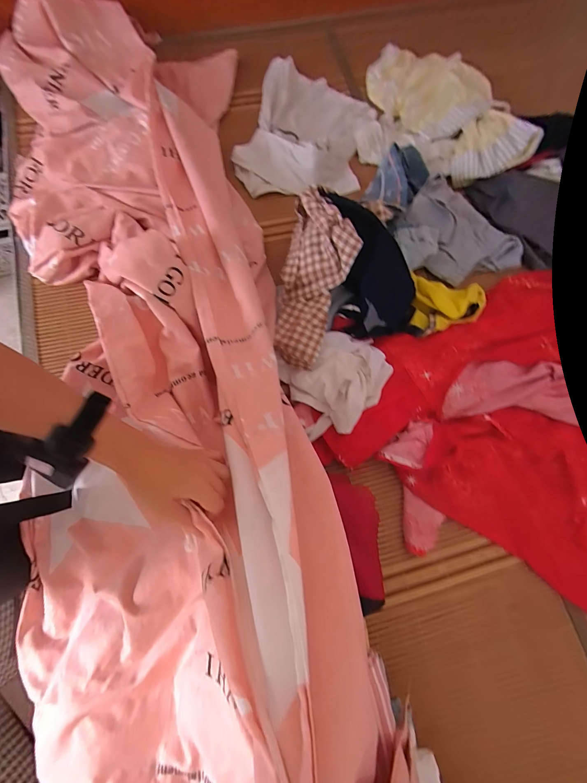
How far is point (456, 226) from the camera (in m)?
0.684
